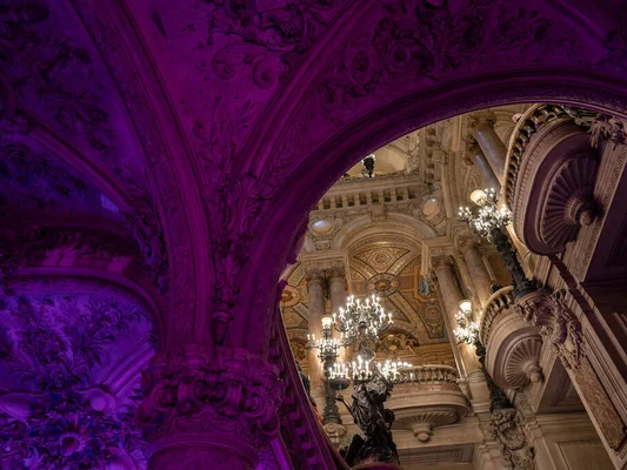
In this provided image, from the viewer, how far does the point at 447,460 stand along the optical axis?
12606mm

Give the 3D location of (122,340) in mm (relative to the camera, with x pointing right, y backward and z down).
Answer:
(-2228, -5967, 1230)

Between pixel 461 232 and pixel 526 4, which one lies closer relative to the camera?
pixel 526 4

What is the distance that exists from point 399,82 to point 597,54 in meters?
1.68

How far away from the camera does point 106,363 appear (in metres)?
6.19

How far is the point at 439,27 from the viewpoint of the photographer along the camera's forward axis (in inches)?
184

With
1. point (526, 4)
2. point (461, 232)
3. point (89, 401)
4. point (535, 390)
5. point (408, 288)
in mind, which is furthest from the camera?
point (408, 288)

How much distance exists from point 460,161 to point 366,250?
505 cm

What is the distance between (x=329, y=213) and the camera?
58.5 feet

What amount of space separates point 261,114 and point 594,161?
12.9 feet

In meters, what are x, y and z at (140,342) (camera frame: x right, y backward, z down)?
(-1.99, -5.87, 1.24)

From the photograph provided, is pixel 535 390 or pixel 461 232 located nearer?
pixel 535 390

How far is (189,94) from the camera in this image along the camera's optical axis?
465cm

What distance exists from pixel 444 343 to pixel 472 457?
8503 mm

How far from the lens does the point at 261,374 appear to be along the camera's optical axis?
3192 mm

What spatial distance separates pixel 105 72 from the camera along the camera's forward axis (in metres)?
4.57

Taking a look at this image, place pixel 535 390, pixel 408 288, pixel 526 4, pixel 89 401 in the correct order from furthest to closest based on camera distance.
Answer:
pixel 408 288 > pixel 535 390 > pixel 89 401 > pixel 526 4

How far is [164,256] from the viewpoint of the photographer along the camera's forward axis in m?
4.19

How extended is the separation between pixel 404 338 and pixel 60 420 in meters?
16.0

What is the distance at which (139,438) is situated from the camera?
6.69 metres

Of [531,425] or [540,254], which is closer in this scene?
[540,254]

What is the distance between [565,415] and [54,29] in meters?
10.4

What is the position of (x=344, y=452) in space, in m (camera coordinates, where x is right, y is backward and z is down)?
(0.41, -6.78, 2.90)
